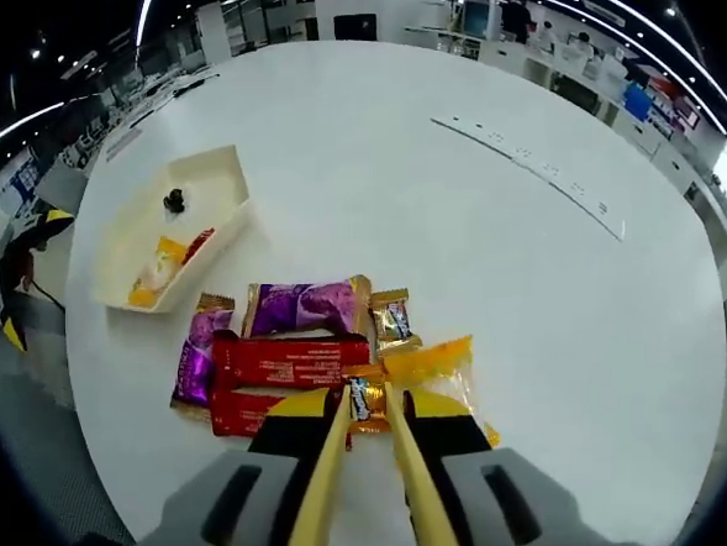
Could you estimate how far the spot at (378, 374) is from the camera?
13.5 cm
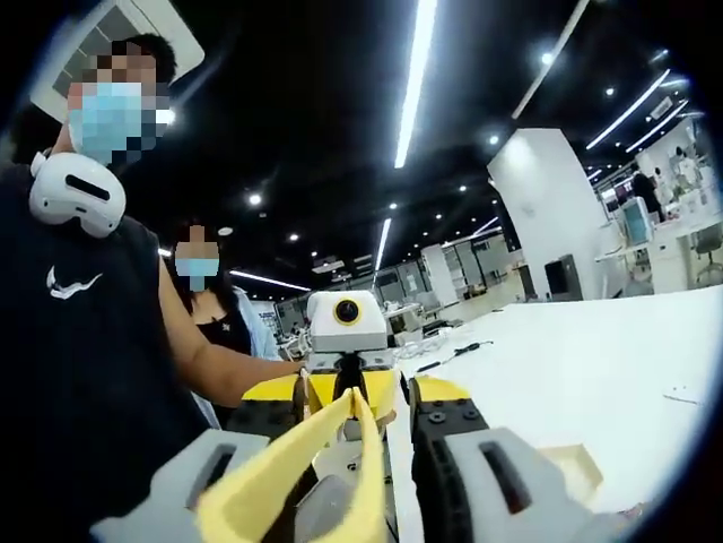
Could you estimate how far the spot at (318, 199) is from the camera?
317.6 cm
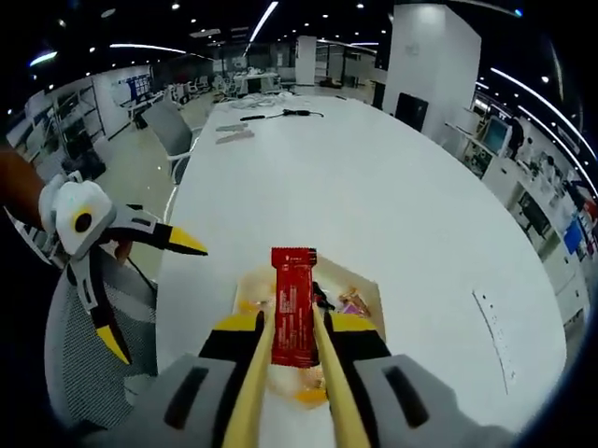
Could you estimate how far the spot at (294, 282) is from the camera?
14.5 cm
